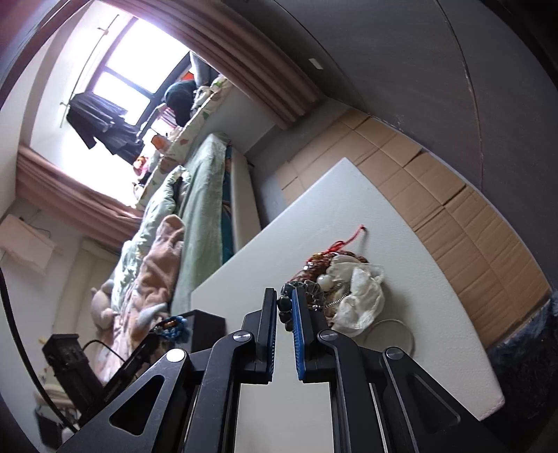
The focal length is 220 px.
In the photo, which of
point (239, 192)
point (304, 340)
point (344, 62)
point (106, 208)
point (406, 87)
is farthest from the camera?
point (106, 208)

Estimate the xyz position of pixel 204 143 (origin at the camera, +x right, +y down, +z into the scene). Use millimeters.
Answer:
(-545, -681, 1338)

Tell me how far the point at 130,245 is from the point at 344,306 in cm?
148.5

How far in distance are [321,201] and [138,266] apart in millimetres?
1054

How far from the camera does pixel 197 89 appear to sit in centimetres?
157.6

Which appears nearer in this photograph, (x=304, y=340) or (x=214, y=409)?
(x=214, y=409)

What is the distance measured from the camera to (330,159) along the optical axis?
3.458ft

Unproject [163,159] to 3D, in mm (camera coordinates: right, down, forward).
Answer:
(-1015, -691, 1549)

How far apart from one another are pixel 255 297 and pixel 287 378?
13.3cm

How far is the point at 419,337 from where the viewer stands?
0.140 m

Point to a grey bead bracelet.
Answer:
(286,306)

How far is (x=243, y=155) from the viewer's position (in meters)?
1.669

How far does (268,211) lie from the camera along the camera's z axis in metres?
1.238

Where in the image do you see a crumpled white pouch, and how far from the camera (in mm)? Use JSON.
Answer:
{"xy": [362, 295], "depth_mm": 176}

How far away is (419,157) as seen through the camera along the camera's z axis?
2.192 feet

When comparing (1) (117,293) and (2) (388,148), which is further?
(1) (117,293)

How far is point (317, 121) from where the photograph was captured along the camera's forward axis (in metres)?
1.324

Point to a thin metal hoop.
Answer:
(394, 335)

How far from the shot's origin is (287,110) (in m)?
1.372

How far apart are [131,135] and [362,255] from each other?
99.91 inches
